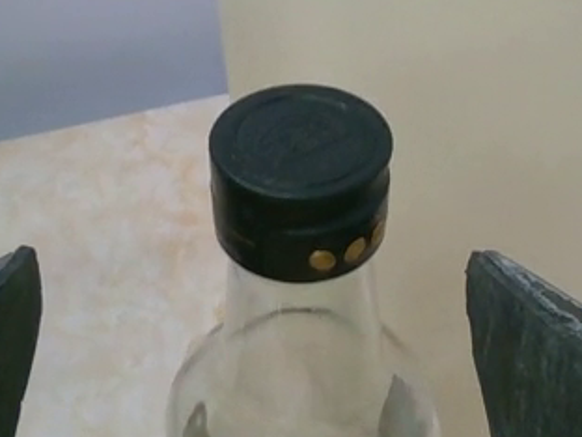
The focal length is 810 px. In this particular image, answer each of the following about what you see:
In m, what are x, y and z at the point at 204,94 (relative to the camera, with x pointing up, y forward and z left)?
(0.098, 0.630, 0.069)

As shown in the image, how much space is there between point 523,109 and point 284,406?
0.330 feet

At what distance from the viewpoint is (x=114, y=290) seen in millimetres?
440

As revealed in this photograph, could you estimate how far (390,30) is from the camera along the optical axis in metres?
0.21

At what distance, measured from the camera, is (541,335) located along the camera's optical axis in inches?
4.40

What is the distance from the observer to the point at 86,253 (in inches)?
18.09

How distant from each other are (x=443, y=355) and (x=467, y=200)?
0.08 m

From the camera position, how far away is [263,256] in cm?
13.6

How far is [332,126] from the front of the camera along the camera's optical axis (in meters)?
0.14

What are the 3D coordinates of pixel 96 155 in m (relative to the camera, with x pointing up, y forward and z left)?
(0.041, 0.521, 0.127)

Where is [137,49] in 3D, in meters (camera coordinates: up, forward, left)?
(0.125, 0.585, 0.113)

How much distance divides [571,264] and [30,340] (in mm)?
186

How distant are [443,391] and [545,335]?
21.4 centimetres

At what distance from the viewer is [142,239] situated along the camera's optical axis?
46.7 cm

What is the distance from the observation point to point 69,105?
0.60 meters

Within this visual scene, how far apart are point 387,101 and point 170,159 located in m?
0.31

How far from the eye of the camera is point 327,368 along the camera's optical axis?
0.522 ft

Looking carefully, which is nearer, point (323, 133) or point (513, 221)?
point (323, 133)

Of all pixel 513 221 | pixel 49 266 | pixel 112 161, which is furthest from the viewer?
pixel 112 161

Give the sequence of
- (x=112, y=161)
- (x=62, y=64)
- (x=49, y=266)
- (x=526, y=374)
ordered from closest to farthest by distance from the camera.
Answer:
1. (x=526, y=374)
2. (x=49, y=266)
3. (x=112, y=161)
4. (x=62, y=64)

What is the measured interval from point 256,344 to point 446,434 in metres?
0.21

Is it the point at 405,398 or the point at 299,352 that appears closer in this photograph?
the point at 299,352

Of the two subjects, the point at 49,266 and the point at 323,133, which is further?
the point at 49,266
